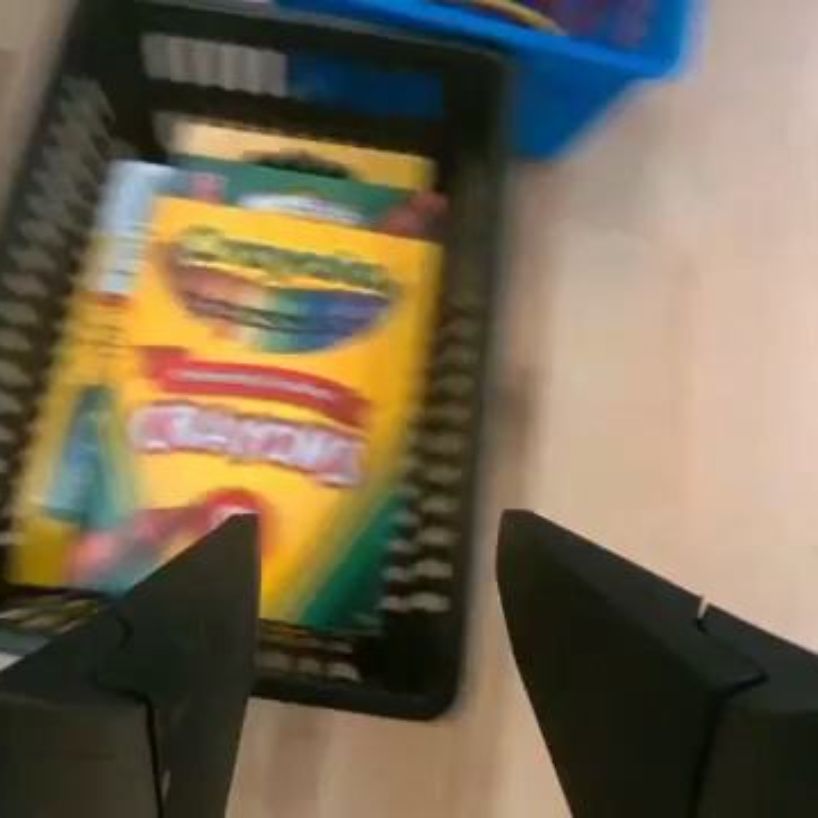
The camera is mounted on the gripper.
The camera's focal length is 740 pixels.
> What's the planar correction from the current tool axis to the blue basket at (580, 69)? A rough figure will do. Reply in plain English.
The in-plane displacement from the gripper axis to the blue basket at (580, 69) amounts to 0.05m to the right and 0.07m up.
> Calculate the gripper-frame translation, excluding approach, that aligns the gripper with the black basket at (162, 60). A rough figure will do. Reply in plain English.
0.05m to the left and 0.08m up, then it's aligned.
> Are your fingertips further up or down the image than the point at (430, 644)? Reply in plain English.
In the image, the fingertips appear further up.
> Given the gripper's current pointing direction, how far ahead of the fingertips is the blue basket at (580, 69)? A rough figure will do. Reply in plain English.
Approximately 0.10m.
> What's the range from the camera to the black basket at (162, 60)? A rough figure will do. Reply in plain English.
I'd estimate 0.19m.
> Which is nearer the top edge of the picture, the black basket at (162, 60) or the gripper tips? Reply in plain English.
The black basket at (162, 60) is closer to the top edge than the gripper tips.
